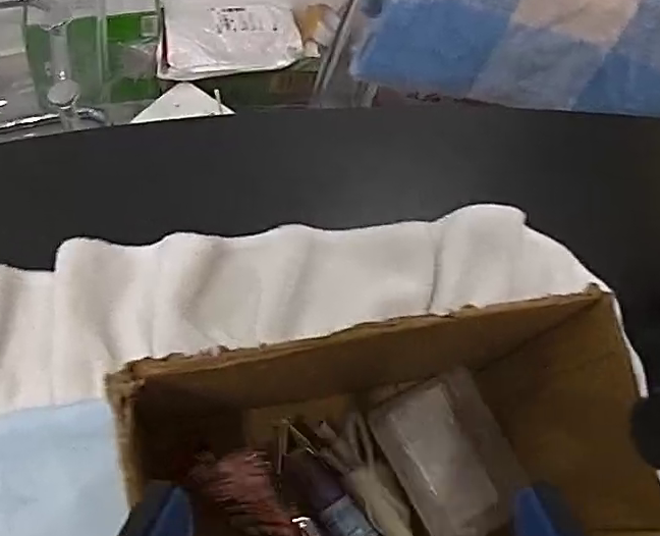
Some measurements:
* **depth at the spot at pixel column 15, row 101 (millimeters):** 1084
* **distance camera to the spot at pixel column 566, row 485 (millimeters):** 249
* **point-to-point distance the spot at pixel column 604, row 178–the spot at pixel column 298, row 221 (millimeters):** 230
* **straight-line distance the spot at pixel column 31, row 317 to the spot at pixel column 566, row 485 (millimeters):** 269
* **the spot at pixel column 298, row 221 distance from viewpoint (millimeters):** 351
